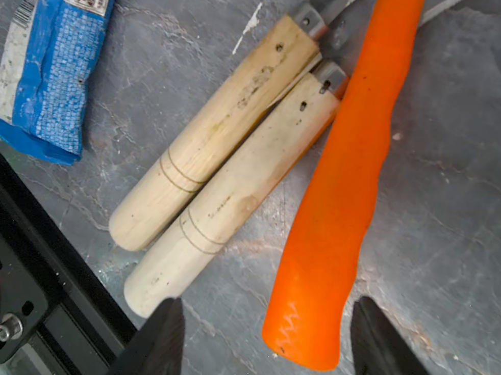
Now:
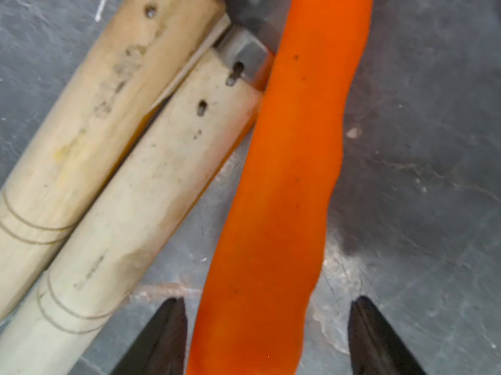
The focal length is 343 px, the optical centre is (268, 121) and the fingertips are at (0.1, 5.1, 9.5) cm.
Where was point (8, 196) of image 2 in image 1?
[171, 154]
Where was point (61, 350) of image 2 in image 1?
[191, 263]
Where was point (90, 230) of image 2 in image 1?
[222, 179]
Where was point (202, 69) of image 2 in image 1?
[303, 83]
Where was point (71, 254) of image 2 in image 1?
[207, 195]
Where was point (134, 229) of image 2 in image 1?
[252, 180]
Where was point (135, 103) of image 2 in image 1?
[261, 101]
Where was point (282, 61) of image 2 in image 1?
[355, 81]
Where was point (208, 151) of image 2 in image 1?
[304, 133]
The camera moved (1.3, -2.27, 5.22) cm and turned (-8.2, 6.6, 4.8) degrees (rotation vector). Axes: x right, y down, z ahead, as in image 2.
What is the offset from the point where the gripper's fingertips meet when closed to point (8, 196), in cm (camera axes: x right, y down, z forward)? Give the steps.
Same point in image 1: (171, 154)
Lens distortion: small
With the camera's turn undone = (171, 154) rotated by (8.2, -6.6, -4.8) degrees = (129, 115)
Parallax in x = 129 - 8 = 121 px
Pixels from centre = 129 - 268 = -139 px
Depth = (focal length * move right - pixels from centre * move ahead) / parallax = (343 * 1.3 - (-139) * 5.22) / 121 = (445.9 - (-725.58)) / 121 = 1171.48 / 121 = 9.7 cm
Right of the camera = (x - centre x) * depth / focal length = (8 - 268) * 9.7 / 343 = -7.4 cm
Down from the camera = (y - centre y) * depth / focal length = (196 - 121) * 9.7 / 343 = 2.1 cm
Offset = (right, down, depth) - fingertips = (-7.4, 2.1, 9.7) - (0.1, 5.1, 9.5) = (-7.5, -3.0, 0.2) cm
Would the fingertips close on that exact spot? no
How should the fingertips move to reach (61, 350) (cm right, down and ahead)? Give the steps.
Same point in image 1: (191, 263)
Lens distortion: small
With the camera's turn undone = (191, 263) rotated by (8.2, -6.6, -4.8) degrees = (163, 219)
Parallax in y = 219 - 350 = -131 px
Pixels from centre = 219 - 121 = 98 px
Depth = (focal length * move down - pixels from centre * move ahead) / parallax = (343 * (-2.27) - 98 * 5.22) / (-131) = (-778.61 - 511.56) / (-131) = -1290.17 / (-131) = 9.8 cm
Right of the camera ~ -6.0 cm
Down from the camera ~ 6.2 cm
Offset = (right, down, depth) - fingertips = (-6.0, 6.2, 9.8) - (0.1, 5.1, 9.5) = (-6.1, 1.1, 0.3) cm
Would the fingertips close on that exact spot? no
